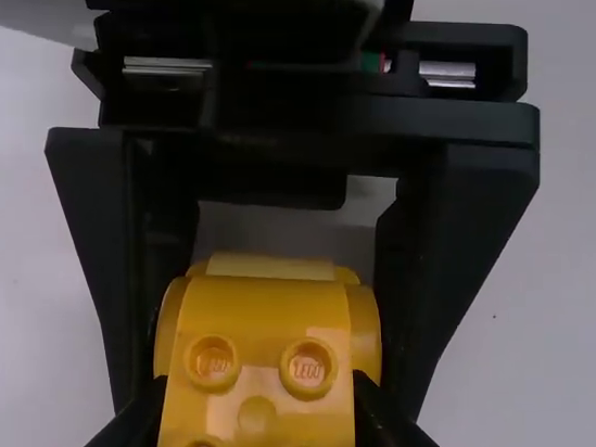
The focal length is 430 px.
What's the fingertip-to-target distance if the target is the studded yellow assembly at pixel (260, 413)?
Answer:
1.7 cm
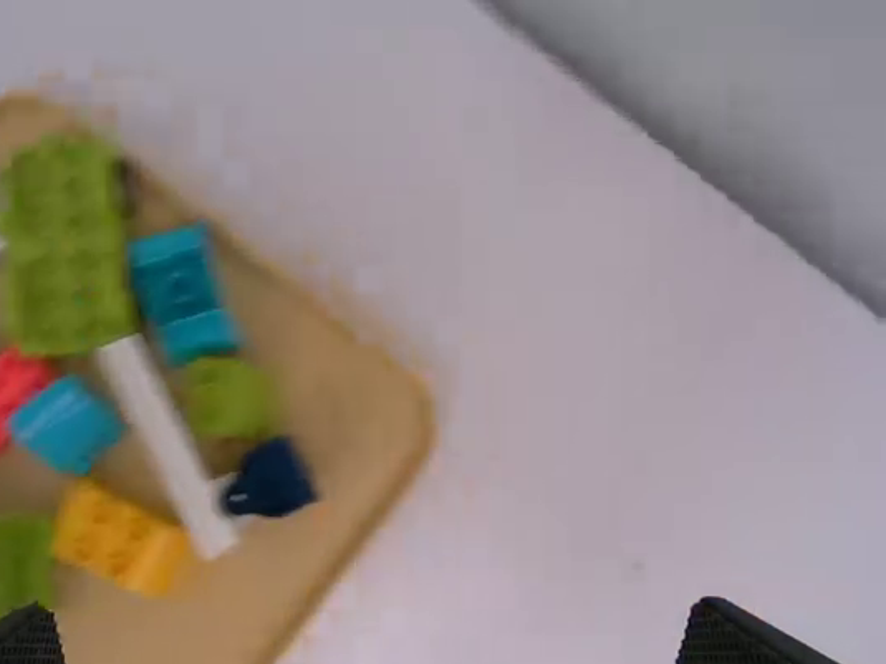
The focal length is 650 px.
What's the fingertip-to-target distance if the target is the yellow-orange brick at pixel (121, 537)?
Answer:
21.7 cm
